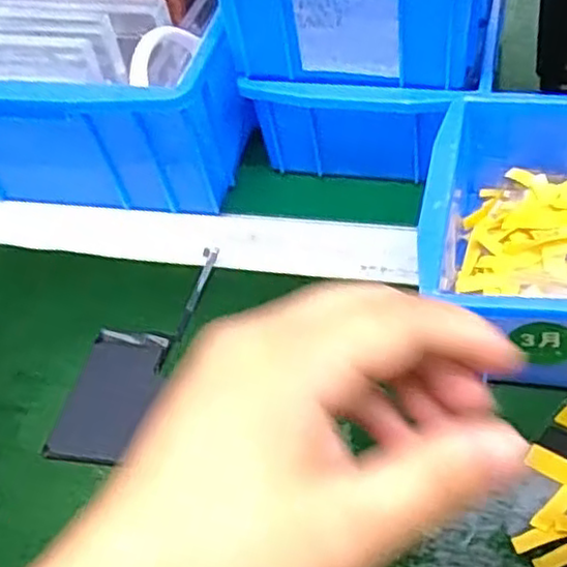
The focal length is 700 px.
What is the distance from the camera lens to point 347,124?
0.384m

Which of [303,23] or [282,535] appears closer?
[282,535]

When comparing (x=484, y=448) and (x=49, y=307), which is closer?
(x=484, y=448)

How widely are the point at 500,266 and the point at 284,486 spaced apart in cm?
19.3

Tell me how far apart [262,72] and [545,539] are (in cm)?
26.3

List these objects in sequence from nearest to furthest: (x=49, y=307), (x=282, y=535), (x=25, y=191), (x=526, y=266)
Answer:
(x=282, y=535), (x=526, y=266), (x=49, y=307), (x=25, y=191)

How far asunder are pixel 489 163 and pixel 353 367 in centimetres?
22.6

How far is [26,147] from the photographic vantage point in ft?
1.312

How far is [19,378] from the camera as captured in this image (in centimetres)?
35.5

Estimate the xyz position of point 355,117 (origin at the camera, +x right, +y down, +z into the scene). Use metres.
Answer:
(0.039, -0.088, 0.378)

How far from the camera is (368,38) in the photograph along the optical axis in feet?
1.130

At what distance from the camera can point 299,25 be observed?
0.347 m

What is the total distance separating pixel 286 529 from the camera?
152mm

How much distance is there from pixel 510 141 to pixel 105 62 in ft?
0.728

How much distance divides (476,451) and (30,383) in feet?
0.826

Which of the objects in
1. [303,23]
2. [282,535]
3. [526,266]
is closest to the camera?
[282,535]

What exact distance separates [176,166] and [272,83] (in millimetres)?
67

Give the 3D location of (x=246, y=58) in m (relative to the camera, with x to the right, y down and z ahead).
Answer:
(-0.017, -0.113, 0.370)

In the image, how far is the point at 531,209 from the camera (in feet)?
1.045

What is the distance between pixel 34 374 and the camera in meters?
0.356

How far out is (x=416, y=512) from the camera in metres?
0.158

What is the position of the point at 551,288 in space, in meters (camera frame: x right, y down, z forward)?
(0.117, 0.002, 0.293)

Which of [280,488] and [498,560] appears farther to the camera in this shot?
[498,560]
